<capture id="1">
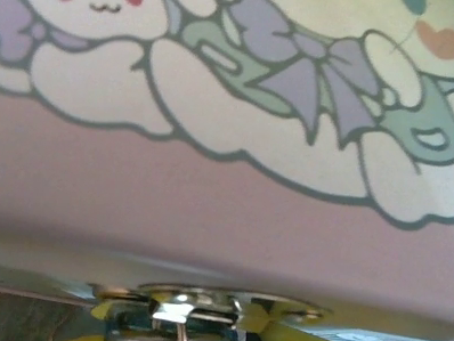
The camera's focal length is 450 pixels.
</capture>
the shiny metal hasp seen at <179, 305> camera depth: 6.3cm.
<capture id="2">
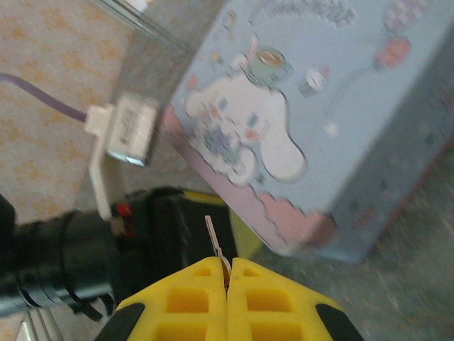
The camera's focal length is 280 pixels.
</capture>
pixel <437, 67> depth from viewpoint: 10.8cm.
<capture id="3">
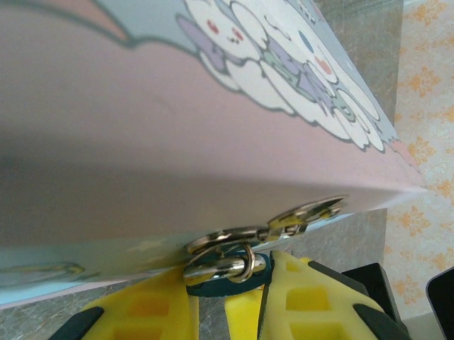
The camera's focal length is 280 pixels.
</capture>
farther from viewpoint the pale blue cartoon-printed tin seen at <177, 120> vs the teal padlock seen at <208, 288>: The teal padlock.
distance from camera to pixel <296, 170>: 4.9cm.
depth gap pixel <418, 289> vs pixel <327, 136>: 48.6cm.
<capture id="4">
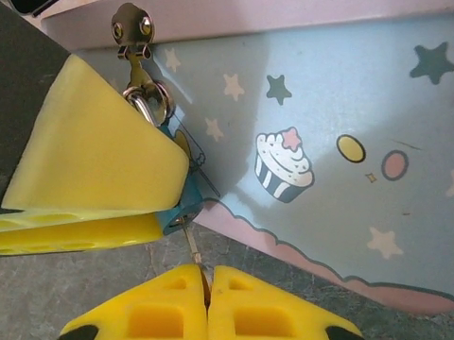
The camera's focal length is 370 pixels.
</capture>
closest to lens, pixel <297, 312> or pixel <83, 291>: Pixel <297, 312>.
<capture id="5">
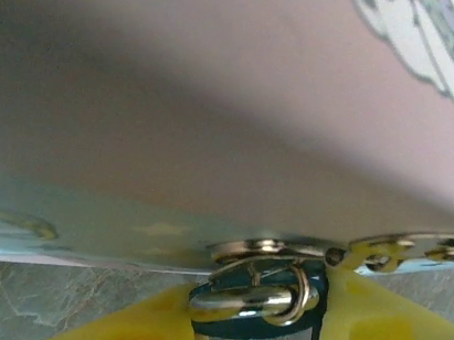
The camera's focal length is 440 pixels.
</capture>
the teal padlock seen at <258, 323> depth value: 7.6cm.
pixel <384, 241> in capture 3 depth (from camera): 54.1cm.
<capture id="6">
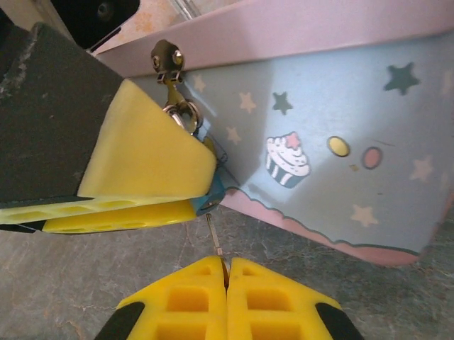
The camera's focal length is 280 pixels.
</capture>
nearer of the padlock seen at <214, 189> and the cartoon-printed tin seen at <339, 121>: The cartoon-printed tin.
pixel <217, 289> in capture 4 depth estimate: 8.0cm.
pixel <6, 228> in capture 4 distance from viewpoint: 7.9cm.
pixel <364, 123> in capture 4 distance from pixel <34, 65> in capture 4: 7.1cm.
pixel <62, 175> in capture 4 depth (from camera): 7.4cm.
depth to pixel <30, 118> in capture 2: 62.0cm.
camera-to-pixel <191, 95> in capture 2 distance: 20.7cm.
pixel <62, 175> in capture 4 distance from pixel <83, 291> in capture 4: 19.7cm.
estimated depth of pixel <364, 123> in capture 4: 7.4cm.
